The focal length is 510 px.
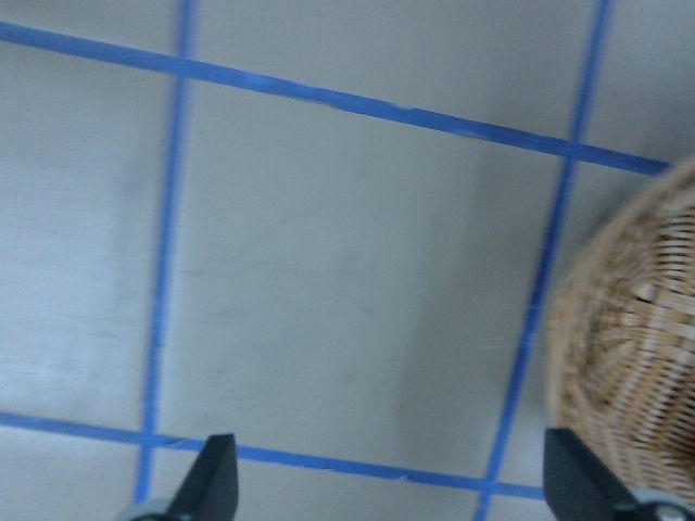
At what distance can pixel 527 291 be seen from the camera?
0.325 metres

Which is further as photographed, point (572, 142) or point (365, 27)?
point (572, 142)

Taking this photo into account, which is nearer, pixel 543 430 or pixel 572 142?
pixel 572 142

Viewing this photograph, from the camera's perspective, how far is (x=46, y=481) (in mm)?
333

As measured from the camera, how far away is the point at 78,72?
0.279m

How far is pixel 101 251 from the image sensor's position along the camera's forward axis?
30.1cm

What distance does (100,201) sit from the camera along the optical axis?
0.295 meters

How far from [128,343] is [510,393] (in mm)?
251

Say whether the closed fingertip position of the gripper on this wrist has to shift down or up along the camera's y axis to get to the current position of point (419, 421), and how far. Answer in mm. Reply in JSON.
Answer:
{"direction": "down", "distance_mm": 51}

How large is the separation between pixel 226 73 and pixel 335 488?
0.909 feet

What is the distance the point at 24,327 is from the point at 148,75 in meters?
0.171

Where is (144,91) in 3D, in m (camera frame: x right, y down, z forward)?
(-0.115, -0.095, 0.283)

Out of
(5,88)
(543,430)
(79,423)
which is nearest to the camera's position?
(5,88)

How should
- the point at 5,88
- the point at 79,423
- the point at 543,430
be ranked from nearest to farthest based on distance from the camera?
the point at 5,88, the point at 79,423, the point at 543,430

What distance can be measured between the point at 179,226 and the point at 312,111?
10.4cm

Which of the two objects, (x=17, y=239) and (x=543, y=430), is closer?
(x=17, y=239)

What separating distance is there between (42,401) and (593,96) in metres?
0.390

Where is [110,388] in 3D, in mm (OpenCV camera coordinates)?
(-152, 81, 321)

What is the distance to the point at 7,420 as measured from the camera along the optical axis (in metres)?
0.321

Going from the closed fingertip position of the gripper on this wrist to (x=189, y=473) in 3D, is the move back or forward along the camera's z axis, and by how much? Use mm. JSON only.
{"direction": "back", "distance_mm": 37}

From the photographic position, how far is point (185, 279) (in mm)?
309

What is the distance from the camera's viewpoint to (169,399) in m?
0.325

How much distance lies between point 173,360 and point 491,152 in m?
0.236

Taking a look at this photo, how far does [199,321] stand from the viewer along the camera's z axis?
315 millimetres

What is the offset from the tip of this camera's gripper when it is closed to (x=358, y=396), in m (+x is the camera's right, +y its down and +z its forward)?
(-0.006, 0.032, 0.174)

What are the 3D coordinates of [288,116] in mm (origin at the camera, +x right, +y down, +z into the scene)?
(-35, -83, 292)

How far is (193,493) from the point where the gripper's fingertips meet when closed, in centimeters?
6.6
